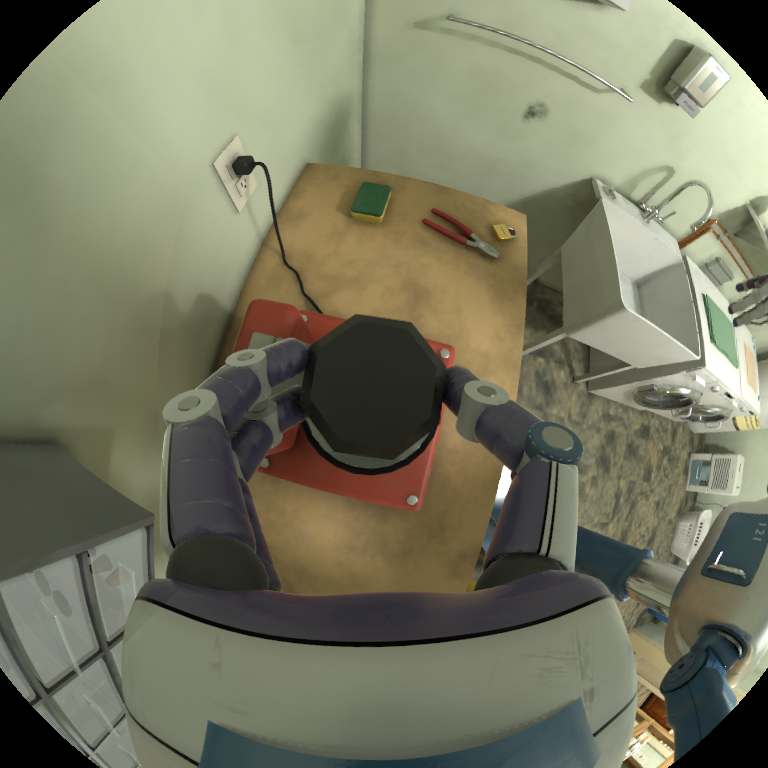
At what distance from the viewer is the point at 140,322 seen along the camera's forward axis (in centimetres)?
25.9

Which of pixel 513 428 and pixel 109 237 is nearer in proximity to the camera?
pixel 513 428

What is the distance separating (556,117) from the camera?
53.5 centimetres

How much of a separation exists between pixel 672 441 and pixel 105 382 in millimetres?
3004

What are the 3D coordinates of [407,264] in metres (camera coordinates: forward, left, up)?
(0.519, -0.045, 0.229)

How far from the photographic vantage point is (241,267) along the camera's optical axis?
46.8 centimetres

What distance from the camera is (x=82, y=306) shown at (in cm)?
16.3

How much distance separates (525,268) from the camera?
0.538 m

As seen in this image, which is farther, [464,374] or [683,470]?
[683,470]

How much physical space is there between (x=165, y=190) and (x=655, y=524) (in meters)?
3.027

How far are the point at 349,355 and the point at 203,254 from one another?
39.2cm

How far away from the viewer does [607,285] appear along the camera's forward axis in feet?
2.200

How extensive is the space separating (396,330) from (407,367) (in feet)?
0.052

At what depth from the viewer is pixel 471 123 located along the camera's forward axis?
0.693m

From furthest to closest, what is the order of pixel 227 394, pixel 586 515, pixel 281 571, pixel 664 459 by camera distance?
pixel 664 459 → pixel 586 515 → pixel 281 571 → pixel 227 394

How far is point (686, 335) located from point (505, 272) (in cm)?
99.1

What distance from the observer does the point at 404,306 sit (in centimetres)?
50.5

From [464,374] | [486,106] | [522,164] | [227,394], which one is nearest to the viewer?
[227,394]

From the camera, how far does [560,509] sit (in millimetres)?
54

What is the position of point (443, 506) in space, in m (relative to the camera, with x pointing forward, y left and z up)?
(0.459, -0.103, -0.212)

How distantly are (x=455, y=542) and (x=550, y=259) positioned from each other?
126.5cm

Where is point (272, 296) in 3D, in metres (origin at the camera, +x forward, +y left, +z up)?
(0.493, 0.208, 0.163)

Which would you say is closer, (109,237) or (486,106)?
(109,237)
